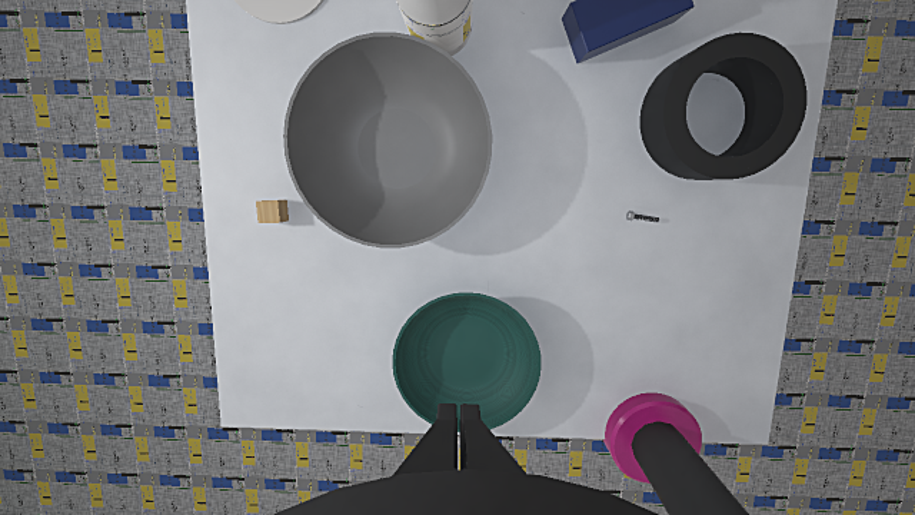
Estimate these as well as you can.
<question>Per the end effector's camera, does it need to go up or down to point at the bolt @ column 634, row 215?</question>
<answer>Up</answer>
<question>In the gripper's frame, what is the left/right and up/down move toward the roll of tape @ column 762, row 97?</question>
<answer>258 mm right, then 123 mm up</answer>
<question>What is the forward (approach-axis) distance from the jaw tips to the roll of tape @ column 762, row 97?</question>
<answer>274 mm</answer>
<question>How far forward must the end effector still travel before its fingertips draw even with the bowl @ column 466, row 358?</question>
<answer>294 mm</answer>
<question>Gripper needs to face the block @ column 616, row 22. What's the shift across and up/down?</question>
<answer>129 mm right, then 180 mm up</answer>
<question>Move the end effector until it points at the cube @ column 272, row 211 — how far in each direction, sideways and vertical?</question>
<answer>167 mm left, then 27 mm up</answer>
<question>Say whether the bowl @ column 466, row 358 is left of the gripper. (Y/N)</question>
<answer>N</answer>
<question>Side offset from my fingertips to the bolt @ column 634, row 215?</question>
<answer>165 mm right</answer>
